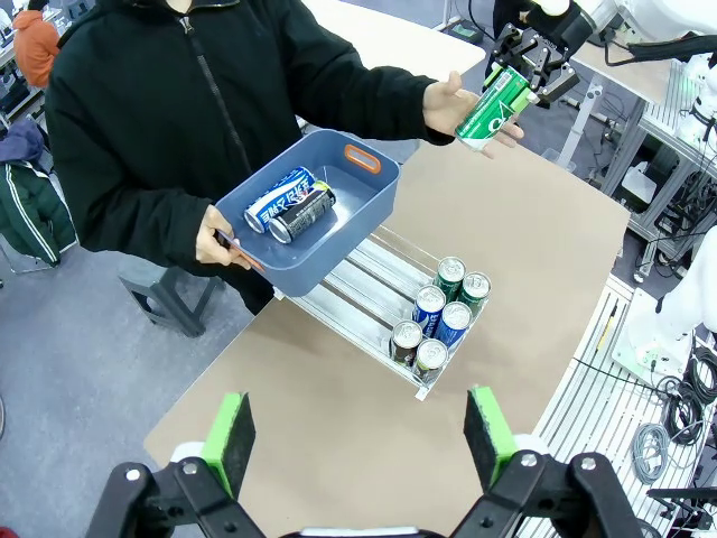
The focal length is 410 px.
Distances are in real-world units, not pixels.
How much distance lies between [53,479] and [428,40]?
2.602 m

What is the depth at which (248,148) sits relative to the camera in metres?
0.707

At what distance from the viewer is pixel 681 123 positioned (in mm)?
1293

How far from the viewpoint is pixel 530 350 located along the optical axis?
774 mm

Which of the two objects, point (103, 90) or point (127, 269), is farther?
point (127, 269)

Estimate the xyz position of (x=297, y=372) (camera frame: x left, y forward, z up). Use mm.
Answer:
(124, 772, -200)

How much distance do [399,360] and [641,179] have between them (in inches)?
76.90

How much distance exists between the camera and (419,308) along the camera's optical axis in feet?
2.250

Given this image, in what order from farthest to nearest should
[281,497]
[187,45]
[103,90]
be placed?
[281,497] > [187,45] > [103,90]

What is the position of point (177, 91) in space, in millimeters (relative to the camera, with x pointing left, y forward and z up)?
(294, 558, 289)

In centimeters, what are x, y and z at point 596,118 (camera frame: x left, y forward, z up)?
(-173.4, 246.0, 112.1)

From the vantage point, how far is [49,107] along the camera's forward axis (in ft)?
1.516

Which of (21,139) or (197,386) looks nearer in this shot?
(197,386)

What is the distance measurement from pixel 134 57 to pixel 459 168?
0.806m

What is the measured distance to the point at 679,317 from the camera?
2.341 feet

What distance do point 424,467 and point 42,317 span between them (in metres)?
2.265

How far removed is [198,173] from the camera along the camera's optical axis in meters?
0.660

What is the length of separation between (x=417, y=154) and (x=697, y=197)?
2021mm

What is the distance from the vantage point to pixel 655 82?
4.283ft

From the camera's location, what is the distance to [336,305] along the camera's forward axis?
83.3 centimetres

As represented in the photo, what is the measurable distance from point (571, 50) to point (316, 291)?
656 mm

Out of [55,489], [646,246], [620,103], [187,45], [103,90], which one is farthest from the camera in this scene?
[620,103]

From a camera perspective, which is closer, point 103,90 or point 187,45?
point 103,90
